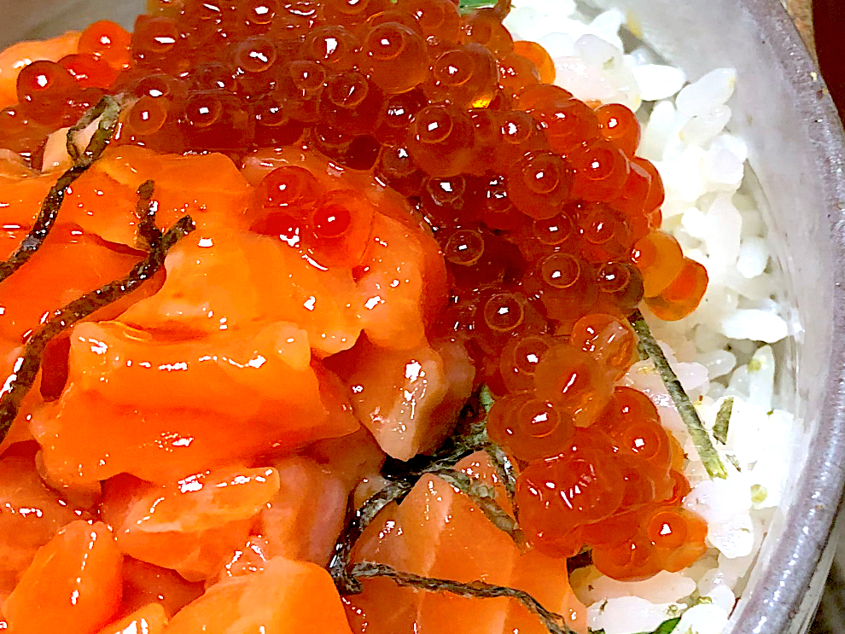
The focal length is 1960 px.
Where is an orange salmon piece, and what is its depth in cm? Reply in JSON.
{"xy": [185, 402], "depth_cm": 22.3}
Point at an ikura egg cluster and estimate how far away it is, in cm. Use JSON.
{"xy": [469, 184], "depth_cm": 24.1}
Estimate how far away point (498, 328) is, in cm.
23.7
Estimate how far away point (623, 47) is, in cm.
28.4
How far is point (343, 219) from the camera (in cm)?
23.1
